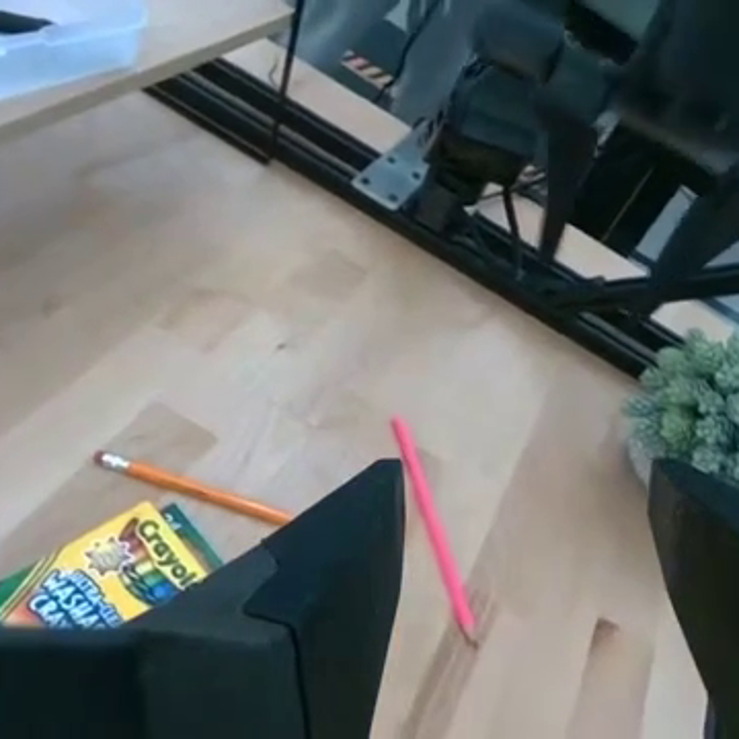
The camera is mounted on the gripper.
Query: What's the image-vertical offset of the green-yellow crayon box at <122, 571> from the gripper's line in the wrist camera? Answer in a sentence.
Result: To line the gripper up with the green-yellow crayon box at <122, 571> in its own frame, it must move 153 millimeters down.
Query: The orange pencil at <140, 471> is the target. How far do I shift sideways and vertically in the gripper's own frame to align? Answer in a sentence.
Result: The in-plane displacement from the gripper axis to the orange pencil at <140, 471> amounts to 208 millimeters left and 132 millimeters down.
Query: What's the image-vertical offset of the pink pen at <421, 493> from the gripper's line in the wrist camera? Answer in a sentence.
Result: To line the gripper up with the pink pen at <421, 493> in its own frame, it must move 179 millimeters down.
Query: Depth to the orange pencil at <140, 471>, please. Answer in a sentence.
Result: The orange pencil at <140, 471> appears at a camera distance of 393 millimeters.
